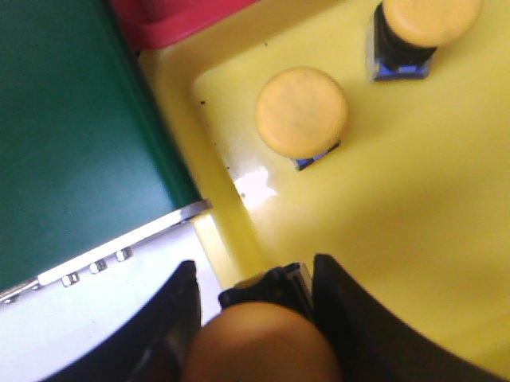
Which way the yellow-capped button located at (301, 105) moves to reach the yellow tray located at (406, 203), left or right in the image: right.
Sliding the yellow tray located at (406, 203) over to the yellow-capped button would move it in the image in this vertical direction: up.
